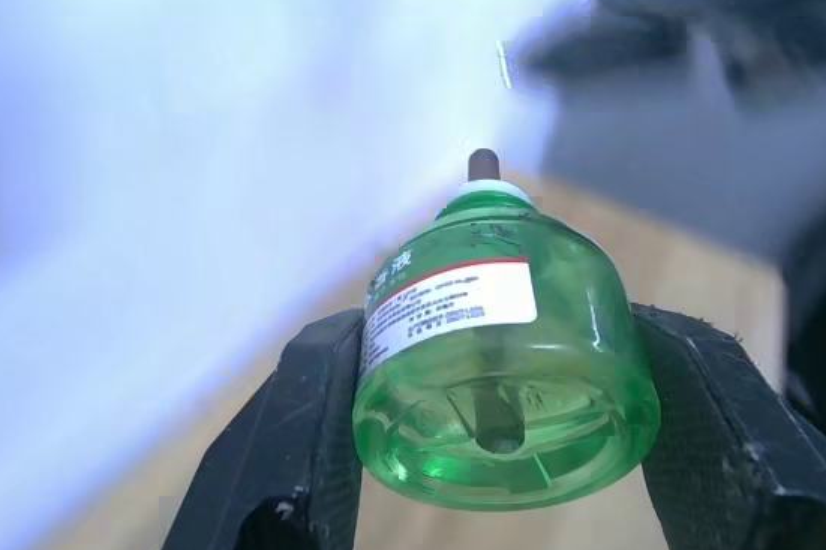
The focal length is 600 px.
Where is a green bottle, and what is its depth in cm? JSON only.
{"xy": [508, 396], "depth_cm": 7.5}
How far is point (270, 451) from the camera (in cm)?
6.3
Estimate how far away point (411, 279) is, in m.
0.08
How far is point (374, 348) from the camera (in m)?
0.08
